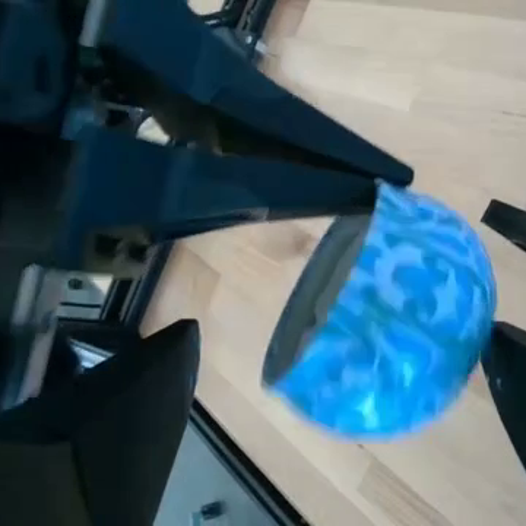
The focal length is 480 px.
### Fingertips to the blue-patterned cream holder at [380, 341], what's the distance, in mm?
It's 20 mm.

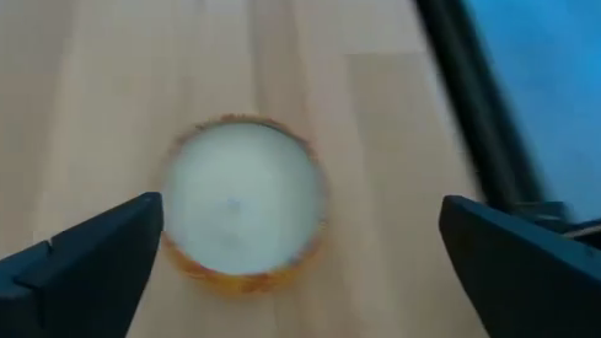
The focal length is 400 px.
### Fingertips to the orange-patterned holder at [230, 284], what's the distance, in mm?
It's 38 mm.

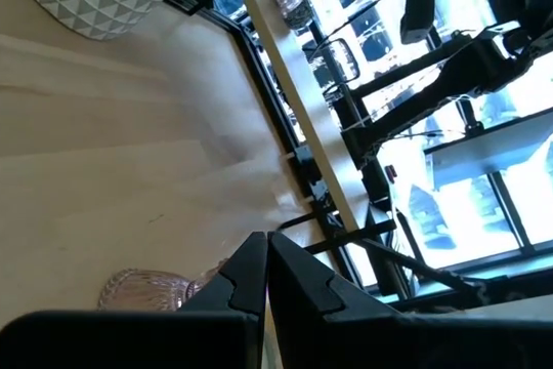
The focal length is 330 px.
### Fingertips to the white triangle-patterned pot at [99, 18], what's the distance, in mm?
It's 287 mm.

